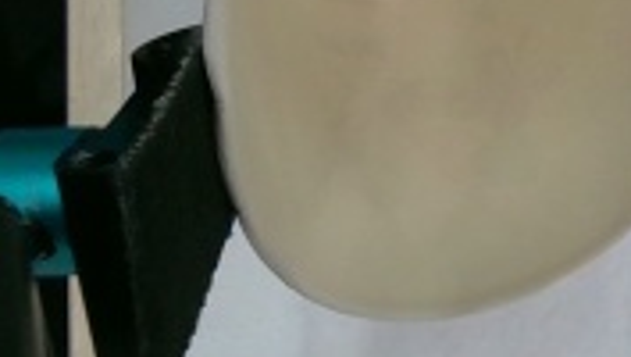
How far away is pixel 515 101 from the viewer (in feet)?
0.374

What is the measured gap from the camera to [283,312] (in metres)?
0.200

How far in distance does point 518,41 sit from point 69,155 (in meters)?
0.072

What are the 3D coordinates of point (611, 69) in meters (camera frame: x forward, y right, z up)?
(0.102, 0.041, 0.015)

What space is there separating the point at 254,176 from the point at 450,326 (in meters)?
0.120

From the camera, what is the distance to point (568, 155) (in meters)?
0.105

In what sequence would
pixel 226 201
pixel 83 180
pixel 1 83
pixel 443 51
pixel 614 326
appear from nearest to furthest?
pixel 83 180 < pixel 226 201 < pixel 443 51 < pixel 614 326 < pixel 1 83

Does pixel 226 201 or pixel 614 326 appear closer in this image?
pixel 226 201

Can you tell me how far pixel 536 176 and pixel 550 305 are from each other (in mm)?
103

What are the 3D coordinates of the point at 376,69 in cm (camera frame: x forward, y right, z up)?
(12.5, 1.0, 1.8)

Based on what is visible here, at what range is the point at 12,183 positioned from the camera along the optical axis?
0.253ft

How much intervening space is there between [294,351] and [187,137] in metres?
0.126

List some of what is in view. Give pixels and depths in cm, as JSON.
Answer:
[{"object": "paper cup", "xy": [468, 48], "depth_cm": 12.5}]

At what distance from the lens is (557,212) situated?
10.4 centimetres

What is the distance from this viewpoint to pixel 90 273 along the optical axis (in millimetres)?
74

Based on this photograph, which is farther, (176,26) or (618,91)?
(176,26)

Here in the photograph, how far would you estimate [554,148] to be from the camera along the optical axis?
0.107 metres

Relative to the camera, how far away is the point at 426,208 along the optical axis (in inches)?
4.19
